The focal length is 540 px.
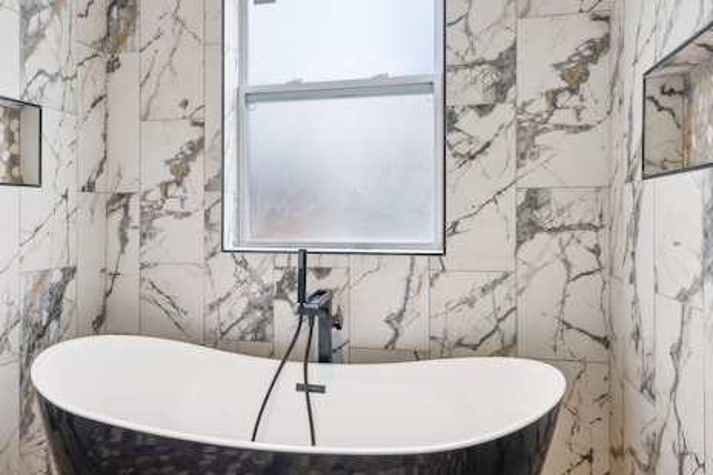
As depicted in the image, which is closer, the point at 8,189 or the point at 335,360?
the point at 8,189

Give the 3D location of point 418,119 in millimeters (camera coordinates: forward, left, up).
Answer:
(2306, -257, 501)

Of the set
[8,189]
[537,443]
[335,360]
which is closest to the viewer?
[537,443]

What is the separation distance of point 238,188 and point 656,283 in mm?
1628

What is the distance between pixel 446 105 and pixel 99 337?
62.2 inches

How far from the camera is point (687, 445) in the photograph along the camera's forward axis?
4.66 feet

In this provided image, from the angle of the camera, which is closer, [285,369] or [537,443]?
[537,443]

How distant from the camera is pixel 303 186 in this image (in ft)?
7.92

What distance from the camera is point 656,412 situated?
63.6 inches

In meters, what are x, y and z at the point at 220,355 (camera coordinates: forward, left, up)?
(2.08, 0.53, -0.46)

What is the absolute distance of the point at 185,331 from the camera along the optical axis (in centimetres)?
232

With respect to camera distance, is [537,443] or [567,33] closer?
[537,443]

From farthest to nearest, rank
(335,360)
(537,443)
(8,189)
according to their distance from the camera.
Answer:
(335,360), (8,189), (537,443)

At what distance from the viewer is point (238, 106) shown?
2406 mm

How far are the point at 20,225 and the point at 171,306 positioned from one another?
0.69 m

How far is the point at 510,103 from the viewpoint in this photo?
81.7 inches

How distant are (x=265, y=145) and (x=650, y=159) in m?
1.50

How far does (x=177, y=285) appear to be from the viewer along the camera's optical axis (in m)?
2.32

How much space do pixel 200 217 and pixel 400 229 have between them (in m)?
0.86

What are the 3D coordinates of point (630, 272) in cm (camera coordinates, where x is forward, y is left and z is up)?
(184, -87, -11)

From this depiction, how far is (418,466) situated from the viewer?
1224 mm

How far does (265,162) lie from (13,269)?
43.5 inches

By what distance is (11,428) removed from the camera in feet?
6.33
